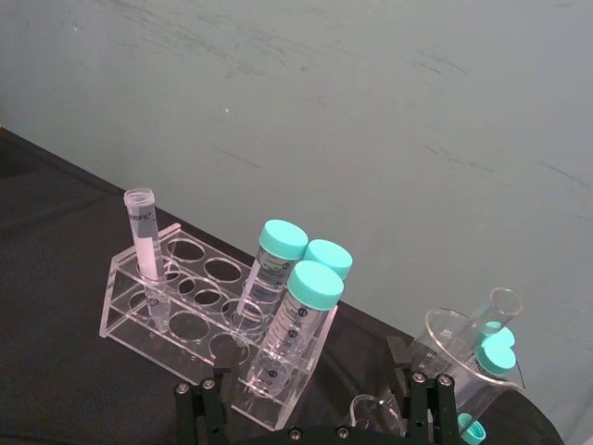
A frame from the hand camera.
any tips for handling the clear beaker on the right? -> grip gently, keep it upright
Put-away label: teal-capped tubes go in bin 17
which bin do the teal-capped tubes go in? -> bin 17
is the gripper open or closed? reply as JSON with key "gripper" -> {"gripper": "open"}
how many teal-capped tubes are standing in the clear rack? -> three tubes
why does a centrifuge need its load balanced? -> An uneven load makes the rotor vibrate, which can damage the machine.
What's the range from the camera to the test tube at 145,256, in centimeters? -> 25.0 cm.
